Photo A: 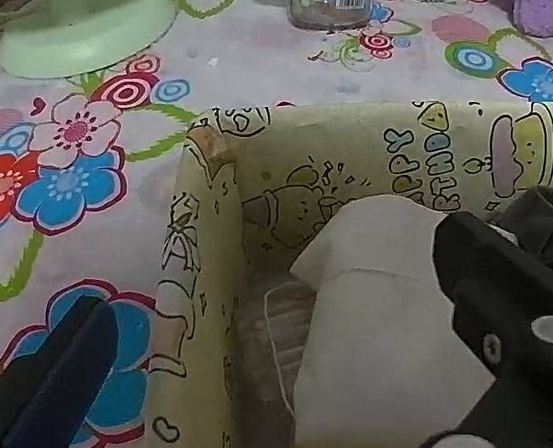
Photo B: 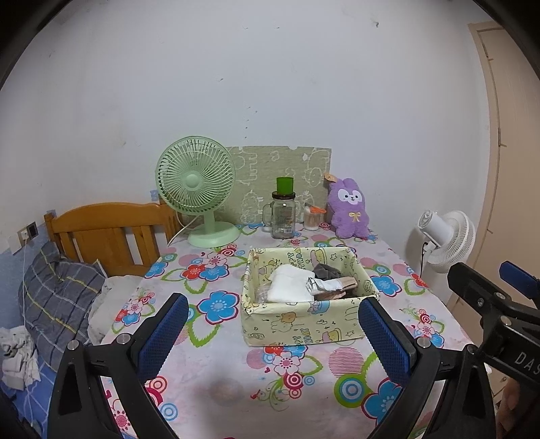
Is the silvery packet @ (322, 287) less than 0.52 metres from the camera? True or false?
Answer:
true
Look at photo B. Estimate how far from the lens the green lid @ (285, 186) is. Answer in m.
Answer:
0.601
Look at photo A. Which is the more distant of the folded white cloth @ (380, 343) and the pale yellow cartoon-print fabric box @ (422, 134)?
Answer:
pale yellow cartoon-print fabric box
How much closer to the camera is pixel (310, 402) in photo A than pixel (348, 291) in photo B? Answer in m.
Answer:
0.191
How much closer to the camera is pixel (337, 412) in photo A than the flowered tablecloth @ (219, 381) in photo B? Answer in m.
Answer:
0.100
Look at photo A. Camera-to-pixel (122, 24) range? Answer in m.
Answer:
0.401
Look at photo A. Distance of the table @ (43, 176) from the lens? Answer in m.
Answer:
0.308
